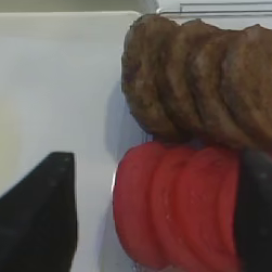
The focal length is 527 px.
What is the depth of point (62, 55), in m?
0.445
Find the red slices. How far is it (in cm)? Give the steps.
Location: (186, 208)
Opposite edges: (175, 146), (175, 268)
Span in pixels = 268 - 146 = 122 px
Physical span ≈ 7.6 cm
Depth = focal length · physical span / span in pixels = 527 · 7.6 / 122 = 32.8 cm
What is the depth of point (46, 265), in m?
0.094
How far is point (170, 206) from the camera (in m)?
0.327
